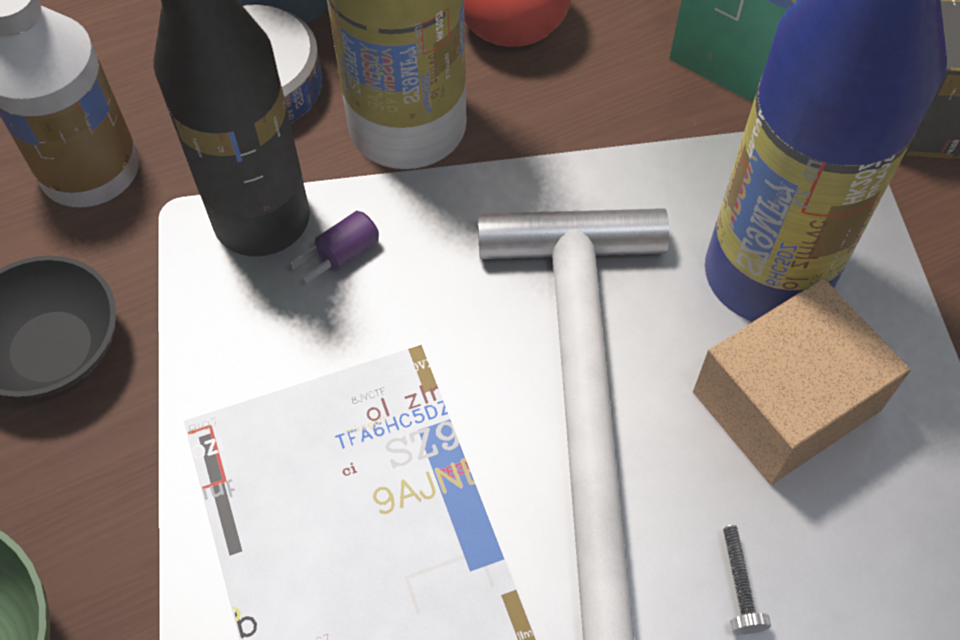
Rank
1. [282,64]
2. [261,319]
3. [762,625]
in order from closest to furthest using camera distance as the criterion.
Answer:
[762,625] < [261,319] < [282,64]

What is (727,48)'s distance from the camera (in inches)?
27.81

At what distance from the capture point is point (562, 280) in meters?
0.637

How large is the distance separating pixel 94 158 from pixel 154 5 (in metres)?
0.167

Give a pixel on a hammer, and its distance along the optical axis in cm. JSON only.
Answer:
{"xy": [585, 382], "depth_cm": 60.1}

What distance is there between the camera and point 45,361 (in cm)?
63.2

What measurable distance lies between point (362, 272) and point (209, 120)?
0.142 m

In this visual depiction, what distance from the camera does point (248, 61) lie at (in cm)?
54.8

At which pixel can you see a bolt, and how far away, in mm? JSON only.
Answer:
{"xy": [743, 588], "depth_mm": 558}

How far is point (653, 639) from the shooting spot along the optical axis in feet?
1.832

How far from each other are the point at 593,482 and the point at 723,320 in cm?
13.9

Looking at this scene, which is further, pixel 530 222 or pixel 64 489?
pixel 530 222

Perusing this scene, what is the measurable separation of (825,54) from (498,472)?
26.9 centimetres

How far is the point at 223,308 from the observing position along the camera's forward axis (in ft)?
2.144

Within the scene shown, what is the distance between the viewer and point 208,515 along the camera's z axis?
22.83 inches

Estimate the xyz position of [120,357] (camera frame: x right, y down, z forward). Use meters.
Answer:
(-0.204, 0.021, 0.638)

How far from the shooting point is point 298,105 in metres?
0.708

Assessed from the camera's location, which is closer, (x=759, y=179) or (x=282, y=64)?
(x=759, y=179)

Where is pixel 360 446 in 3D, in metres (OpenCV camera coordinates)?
(-0.064, 0.067, 0.598)
